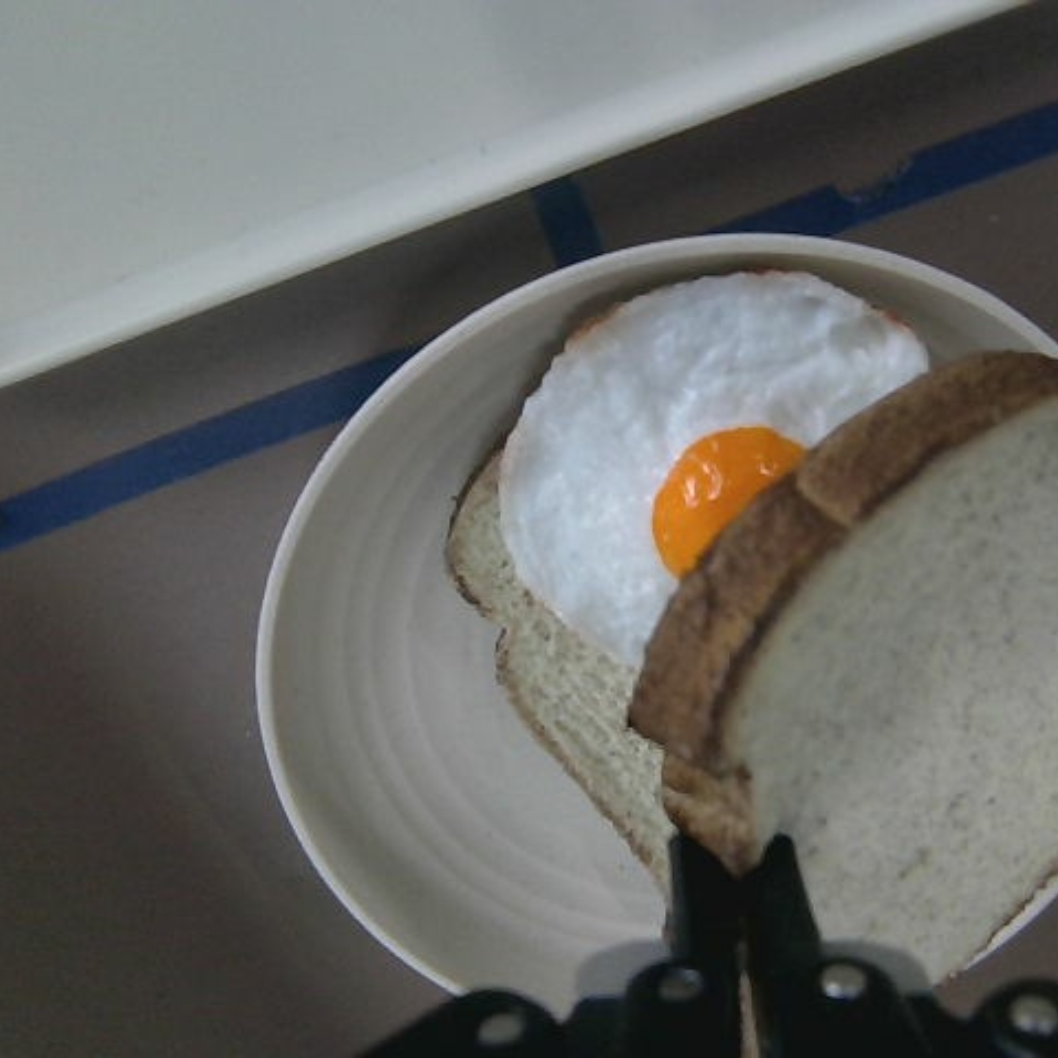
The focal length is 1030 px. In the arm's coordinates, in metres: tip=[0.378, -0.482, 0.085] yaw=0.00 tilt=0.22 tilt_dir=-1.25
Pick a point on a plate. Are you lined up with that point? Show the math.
Plate: pixel (433, 814)
Spot straight below the gripper: (676, 650)
Gap right in the image ~ -0.060 m
Gap up in the image ~ -0.036 m
Image right, in the arm's axes = (cos(yaw), sin(yaw)) = (cos(0.00), sin(0.00)) = (1.000, 0.000)
Image up, in the arm's axes = (-sin(yaw), cos(yaw)) = (0.000, 1.000)
Move = gap right * image right + gap up * image up = -0.060 * (1.000, 0.000) + (-0.036) * (0.000, 1.000) = (-0.060, -0.036) m
Goal = tip + move = (0.378, -0.482) + (-0.060, -0.036) = (0.318, -0.518) m
Distance to move = sqrt((-0.060)**2 + (-0.036)**2) = 0.070 m
Lined up (within 0.02 m)? 0.070 >= 0.02, so no
